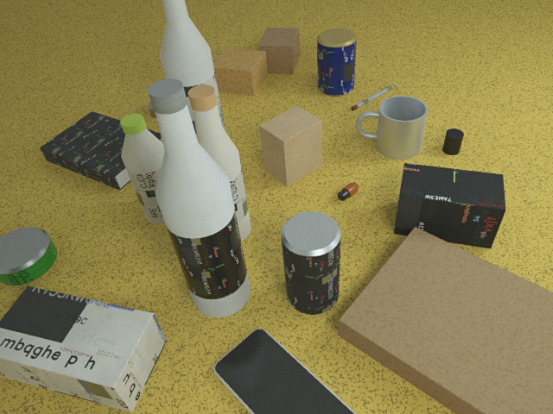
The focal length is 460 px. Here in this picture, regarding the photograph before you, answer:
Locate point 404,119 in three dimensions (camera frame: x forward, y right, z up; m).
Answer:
(0.791, 0.220, 0.151)

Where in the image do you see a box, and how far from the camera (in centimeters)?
(281, 49), 95.9 centimeters

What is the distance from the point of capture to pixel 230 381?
50.7 centimetres

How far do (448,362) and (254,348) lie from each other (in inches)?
8.30

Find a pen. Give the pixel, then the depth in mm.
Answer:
(372,97), 894 mm

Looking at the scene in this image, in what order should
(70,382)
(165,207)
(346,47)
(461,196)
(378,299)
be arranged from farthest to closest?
(346,47) → (461,196) → (378,299) → (70,382) → (165,207)

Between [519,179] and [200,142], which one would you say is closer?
[200,142]

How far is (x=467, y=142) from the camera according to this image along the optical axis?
784 millimetres

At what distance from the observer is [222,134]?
55.4 cm

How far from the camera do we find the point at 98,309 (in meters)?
0.523

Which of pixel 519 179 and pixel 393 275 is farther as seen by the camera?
pixel 519 179

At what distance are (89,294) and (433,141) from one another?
0.595m

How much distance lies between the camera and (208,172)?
0.443 metres

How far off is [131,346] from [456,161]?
56.4 cm

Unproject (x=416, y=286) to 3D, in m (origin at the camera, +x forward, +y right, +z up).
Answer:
(0.545, 0.166, -0.094)

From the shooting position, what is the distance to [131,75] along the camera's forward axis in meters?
1.045

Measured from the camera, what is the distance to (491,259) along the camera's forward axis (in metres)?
0.608

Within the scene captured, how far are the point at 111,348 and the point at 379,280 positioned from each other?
0.312 metres

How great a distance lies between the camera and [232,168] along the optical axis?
57.4 centimetres
